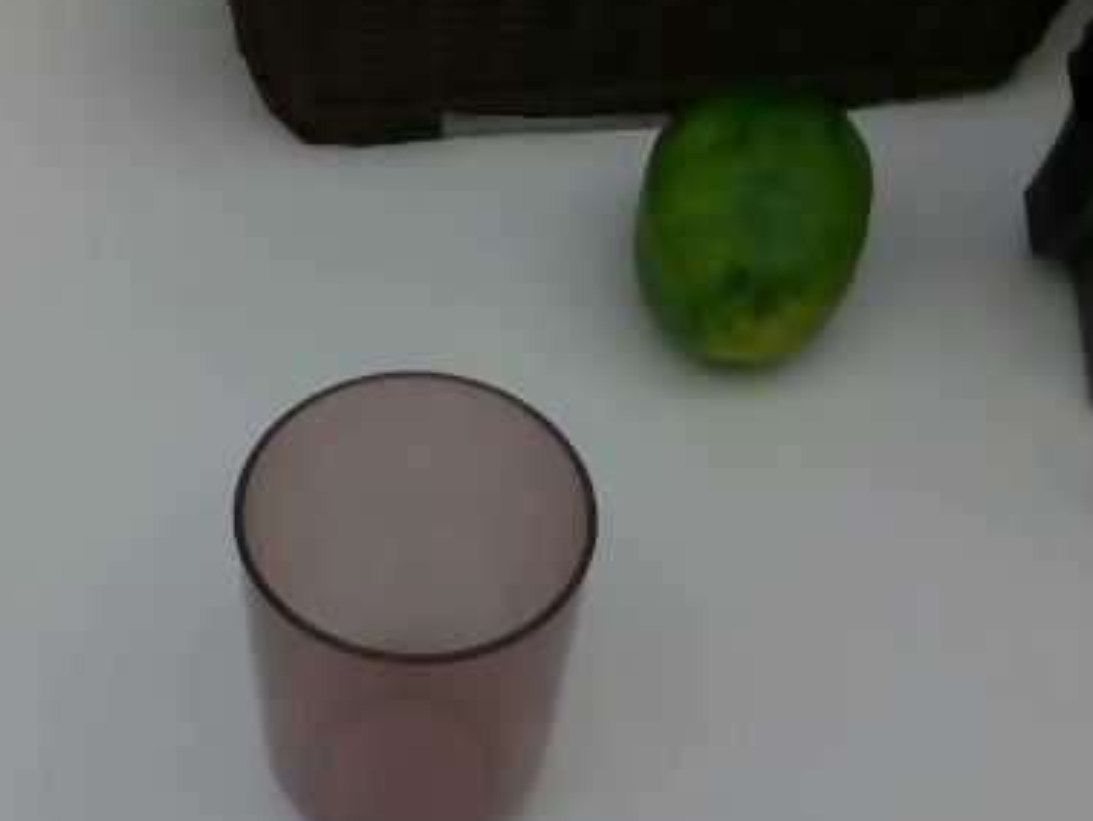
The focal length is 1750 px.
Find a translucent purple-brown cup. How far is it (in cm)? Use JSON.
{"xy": [412, 504], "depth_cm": 38.0}
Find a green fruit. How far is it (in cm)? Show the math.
Position in the image: (753, 218)
Edge pixels: (724, 363), (779, 88)
Apparent size = √((779 − 724)² + (363 − 88)²) = 280 px
True size ≈ 7.4 cm
Distance from the camera = focal length × true size / apparent size = 1750 × 7.4 / 280 = 46.2 cm
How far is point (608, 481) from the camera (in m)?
0.468
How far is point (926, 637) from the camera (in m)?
0.438
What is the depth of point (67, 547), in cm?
45.8
